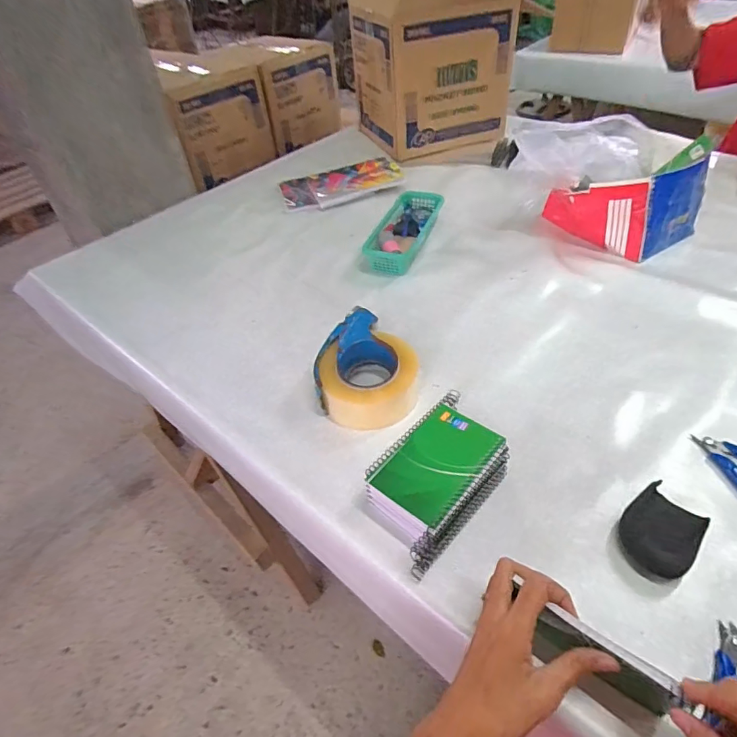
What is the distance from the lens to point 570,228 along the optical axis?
817mm

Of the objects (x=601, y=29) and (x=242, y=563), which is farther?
(x=601, y=29)

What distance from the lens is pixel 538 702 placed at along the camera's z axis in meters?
0.324

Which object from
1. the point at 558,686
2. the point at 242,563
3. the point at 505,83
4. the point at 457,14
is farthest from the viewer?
the point at 242,563

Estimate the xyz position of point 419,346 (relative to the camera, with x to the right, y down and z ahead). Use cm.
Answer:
(7.1, -3.1, 65.9)

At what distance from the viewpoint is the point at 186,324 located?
705mm

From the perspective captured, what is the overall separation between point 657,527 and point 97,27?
1.133 m

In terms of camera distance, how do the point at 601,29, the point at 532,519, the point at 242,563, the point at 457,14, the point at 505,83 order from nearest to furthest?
the point at 532,519
the point at 457,14
the point at 505,83
the point at 242,563
the point at 601,29

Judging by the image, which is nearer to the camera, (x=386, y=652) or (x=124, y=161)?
(x=124, y=161)

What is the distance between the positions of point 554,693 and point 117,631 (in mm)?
1127

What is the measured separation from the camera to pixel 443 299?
724 mm

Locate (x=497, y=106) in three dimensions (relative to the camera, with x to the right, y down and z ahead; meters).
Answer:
(0.287, -0.583, 1.054)

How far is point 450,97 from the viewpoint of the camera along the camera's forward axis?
3.332 ft

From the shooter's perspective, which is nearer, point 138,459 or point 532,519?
point 532,519

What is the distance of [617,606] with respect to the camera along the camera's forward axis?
1.380 ft

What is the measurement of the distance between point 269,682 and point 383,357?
2.830 ft

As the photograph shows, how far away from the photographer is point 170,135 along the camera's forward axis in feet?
3.384

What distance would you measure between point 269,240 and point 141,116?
1.225 ft

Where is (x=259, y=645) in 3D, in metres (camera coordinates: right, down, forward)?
(-0.252, 0.641, 1.094)

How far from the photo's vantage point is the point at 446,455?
48.8cm

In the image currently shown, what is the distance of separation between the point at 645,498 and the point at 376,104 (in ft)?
3.235

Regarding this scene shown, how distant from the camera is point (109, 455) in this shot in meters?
1.313

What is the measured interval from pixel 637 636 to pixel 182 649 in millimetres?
1044
